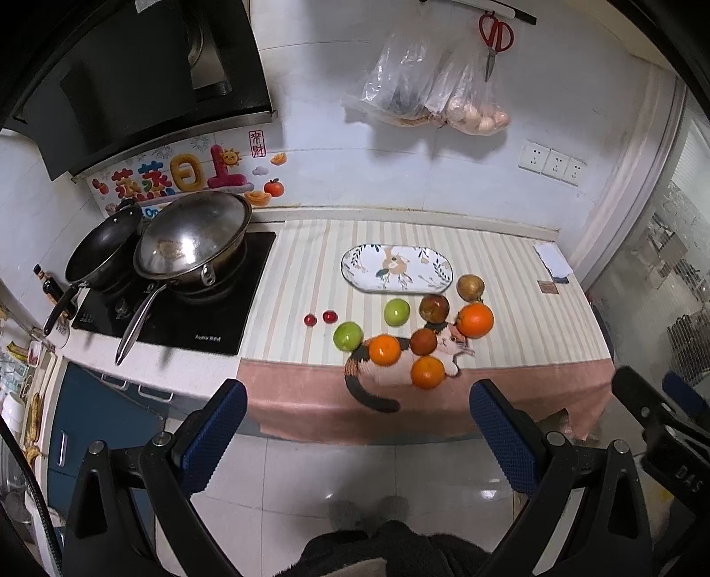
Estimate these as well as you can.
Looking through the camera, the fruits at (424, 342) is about 515 millimeters away.
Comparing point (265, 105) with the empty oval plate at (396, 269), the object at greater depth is the empty oval plate at (396, 269).
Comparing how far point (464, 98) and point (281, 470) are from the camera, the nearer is point (464, 98).
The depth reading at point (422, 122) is 521 millimeters.
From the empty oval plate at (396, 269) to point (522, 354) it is 377 millimeters.
